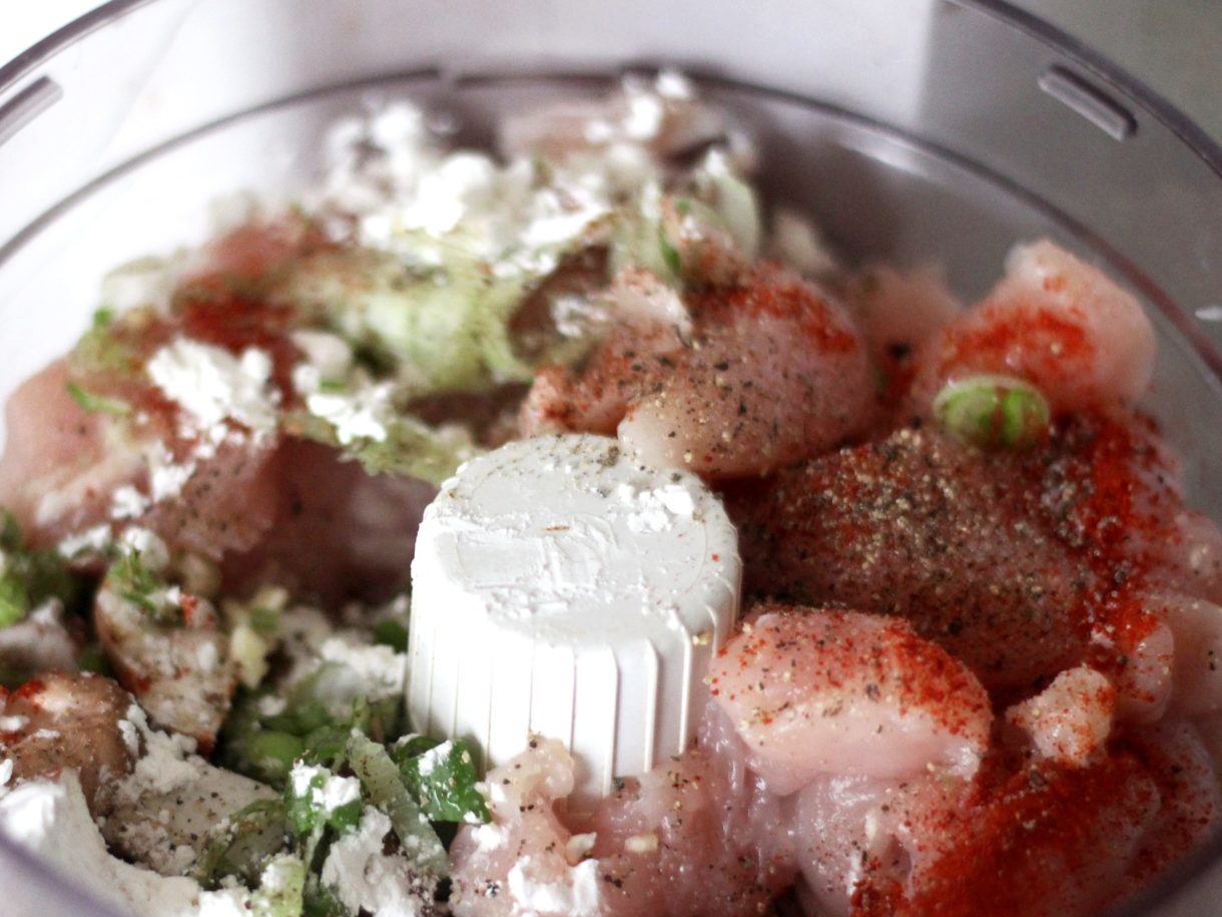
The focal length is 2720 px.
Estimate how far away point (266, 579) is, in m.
0.342
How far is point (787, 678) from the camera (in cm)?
28.4
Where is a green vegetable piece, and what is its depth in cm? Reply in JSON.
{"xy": [397, 805], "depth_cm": 29.4}
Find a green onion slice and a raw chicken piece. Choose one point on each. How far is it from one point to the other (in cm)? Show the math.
Green onion slice: at (994, 413), depth ≈ 32.2 cm
Raw chicken piece: at (923, 552), depth ≈ 30.4 cm
Offset in the image plane ≈ 2.0 cm
Depth offset = 32.2 − 30.4 = 1.8 cm
Straight-line distance = √(offset in the image plane² + depth offset²) = √(2.0² + 1.8²) = 2.7 cm
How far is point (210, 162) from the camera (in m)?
0.379
